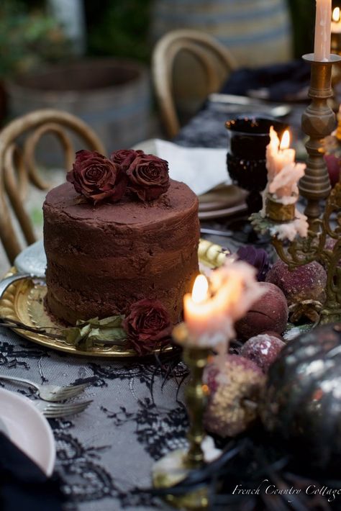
Input: Find the depth of the silver fork at pixel [61, 408].
Output: 99.3 centimetres
Input: Which is nearer to us in this shot, the dark glass goblet or the chocolate layer cake?
Output: the chocolate layer cake
Input: What is the real-world size of the dark glass goblet at its longest?
Output: 16.3 centimetres
Input: Please, the length of the chocolate layer cake?
Output: 16.8 centimetres
Input: How far is the gold candle holder at pixel [279, 210] from me, looking through this camera?
Output: 99.7 centimetres
